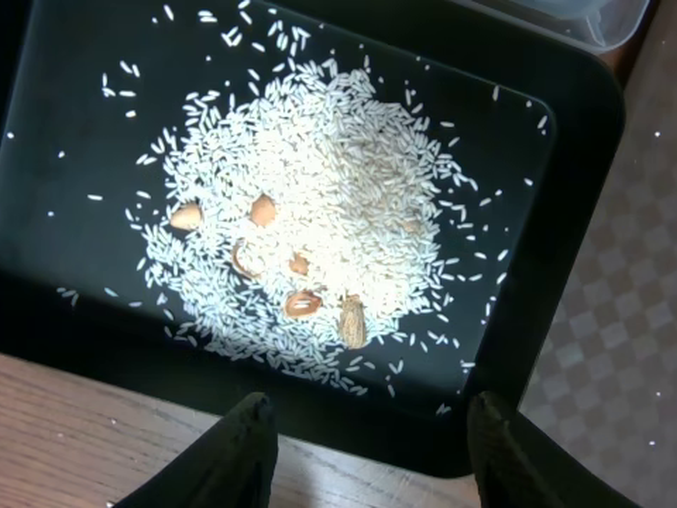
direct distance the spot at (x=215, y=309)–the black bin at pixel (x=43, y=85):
129 millimeters.
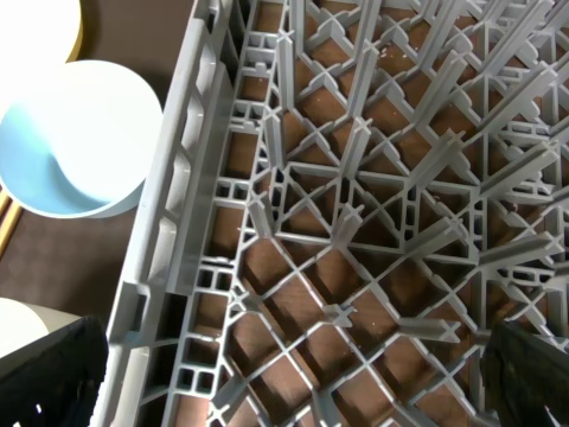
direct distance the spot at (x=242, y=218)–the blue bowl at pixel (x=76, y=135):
149 millimeters.
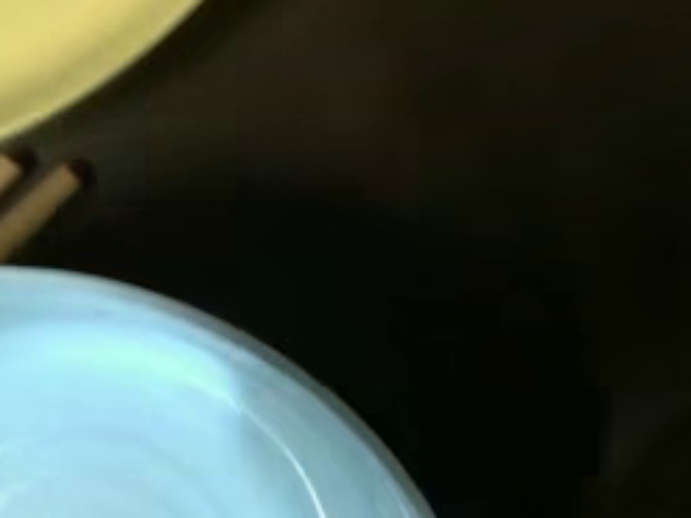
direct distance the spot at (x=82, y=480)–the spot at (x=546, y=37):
101 millimeters.
